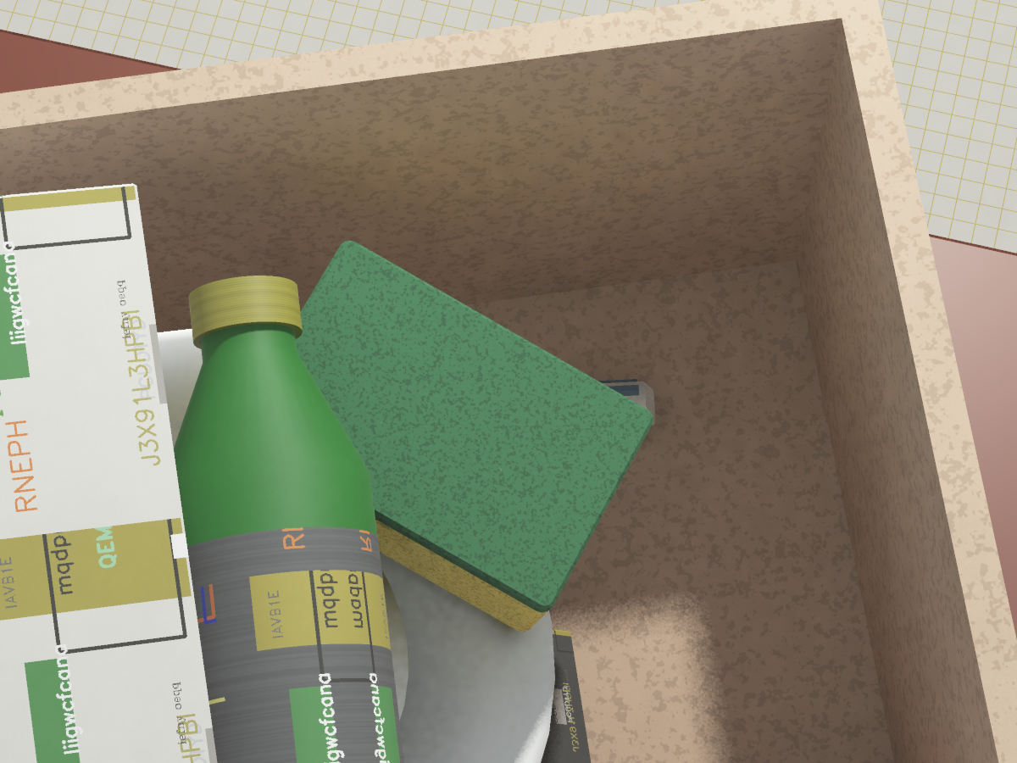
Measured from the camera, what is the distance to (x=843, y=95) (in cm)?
83.7

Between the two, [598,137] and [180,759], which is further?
[598,137]

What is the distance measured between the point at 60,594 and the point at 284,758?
0.076 m

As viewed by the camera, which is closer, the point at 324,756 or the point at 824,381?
the point at 324,756

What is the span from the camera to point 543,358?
2.699ft

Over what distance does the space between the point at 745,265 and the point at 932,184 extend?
967mm

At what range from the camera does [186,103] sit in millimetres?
815

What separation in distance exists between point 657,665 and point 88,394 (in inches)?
10.84

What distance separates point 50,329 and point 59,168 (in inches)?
5.37

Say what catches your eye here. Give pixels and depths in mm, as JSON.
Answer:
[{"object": "bottle", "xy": [280, 544], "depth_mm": 746}]

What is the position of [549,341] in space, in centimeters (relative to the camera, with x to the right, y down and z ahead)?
(1.4, -1.4, 96.7)

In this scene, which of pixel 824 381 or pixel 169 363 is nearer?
pixel 169 363

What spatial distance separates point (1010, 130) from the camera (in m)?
1.931

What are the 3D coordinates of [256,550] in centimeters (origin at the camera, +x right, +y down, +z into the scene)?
(-6.5, 4.4, 74.6)

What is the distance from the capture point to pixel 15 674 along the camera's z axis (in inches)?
27.24

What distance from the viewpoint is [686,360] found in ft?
3.162

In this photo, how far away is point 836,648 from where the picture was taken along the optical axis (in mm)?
926

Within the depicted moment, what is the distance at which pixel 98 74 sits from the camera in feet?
3.316
